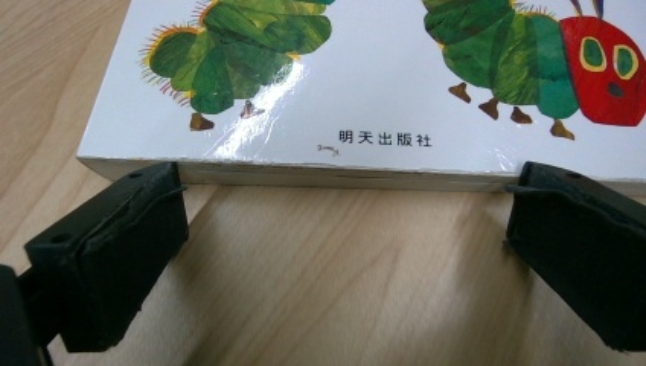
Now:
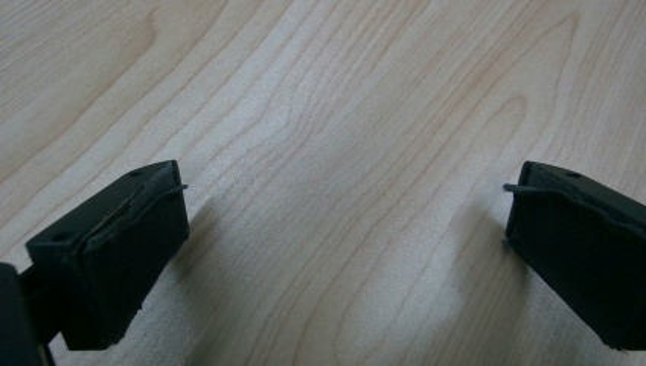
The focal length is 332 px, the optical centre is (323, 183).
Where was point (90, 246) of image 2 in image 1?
on the gripper
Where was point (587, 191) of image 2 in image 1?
on the gripper
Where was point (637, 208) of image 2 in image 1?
on the gripper
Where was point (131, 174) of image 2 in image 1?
on the gripper
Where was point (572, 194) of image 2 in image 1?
on the gripper
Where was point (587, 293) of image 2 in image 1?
on the gripper
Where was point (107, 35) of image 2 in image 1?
out of view
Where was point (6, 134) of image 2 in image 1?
out of view
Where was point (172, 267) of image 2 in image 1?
on the gripper
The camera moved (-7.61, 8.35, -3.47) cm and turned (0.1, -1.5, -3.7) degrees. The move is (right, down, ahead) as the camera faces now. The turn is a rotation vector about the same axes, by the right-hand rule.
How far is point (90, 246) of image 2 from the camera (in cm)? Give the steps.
In image 1: it moves with the camera, so can't triangulate
Depth ~ 5.2 cm
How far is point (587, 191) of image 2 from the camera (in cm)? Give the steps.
In image 1: it moves with the camera, so can't triangulate
Depth ~ 6.7 cm
